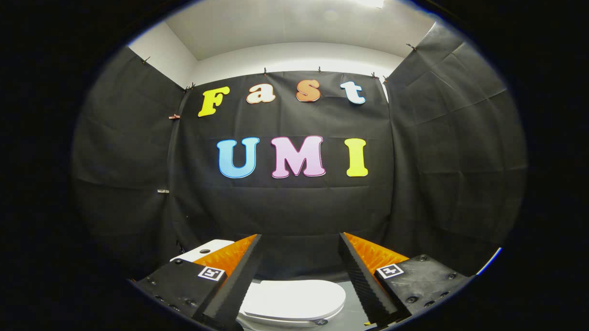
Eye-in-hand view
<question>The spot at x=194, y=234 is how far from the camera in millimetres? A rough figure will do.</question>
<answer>about 982 millimetres</answer>
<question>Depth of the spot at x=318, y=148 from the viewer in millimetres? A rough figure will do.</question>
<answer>about 1103 millimetres</answer>
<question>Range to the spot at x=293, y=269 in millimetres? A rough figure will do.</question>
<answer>about 908 millimetres</answer>
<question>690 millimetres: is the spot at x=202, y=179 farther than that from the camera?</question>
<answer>yes</answer>
